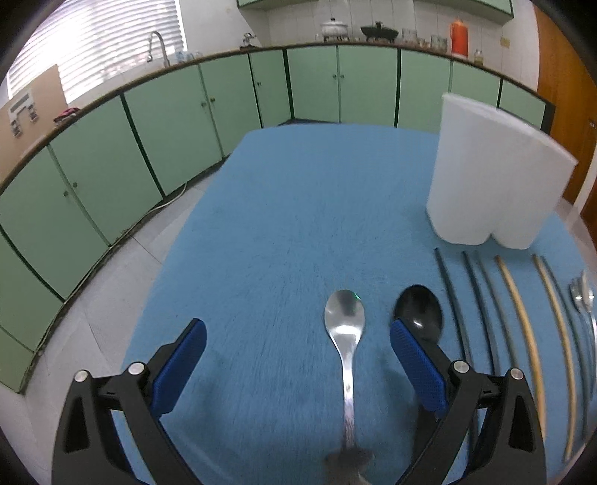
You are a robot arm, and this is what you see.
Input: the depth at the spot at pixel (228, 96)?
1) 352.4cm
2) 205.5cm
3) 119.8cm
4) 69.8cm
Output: 3) 119.8cm
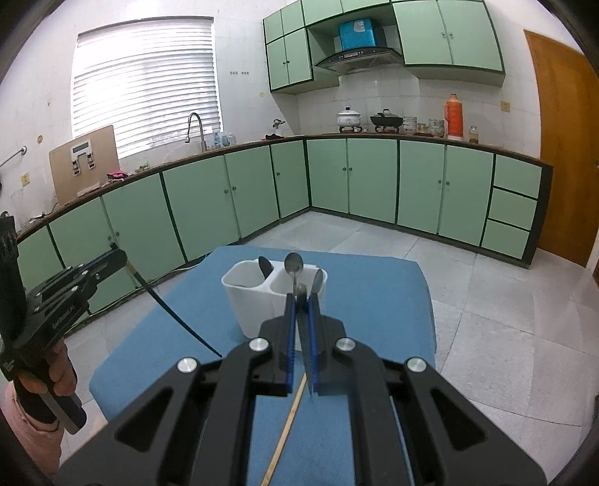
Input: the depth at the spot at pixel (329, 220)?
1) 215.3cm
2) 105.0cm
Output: 1) 215.3cm
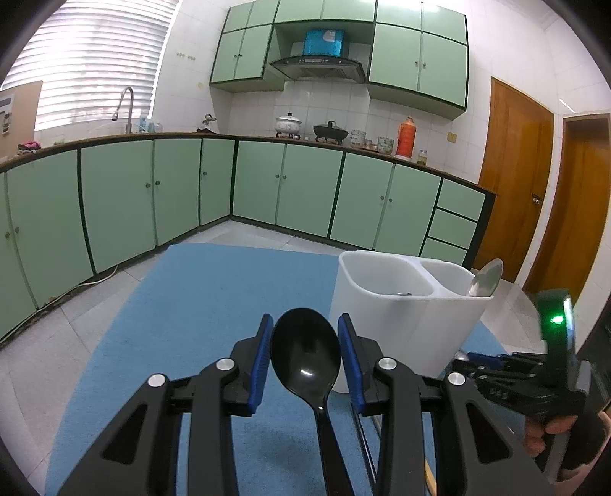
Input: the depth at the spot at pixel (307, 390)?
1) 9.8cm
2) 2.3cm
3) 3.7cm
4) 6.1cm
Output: 1) 9.8cm
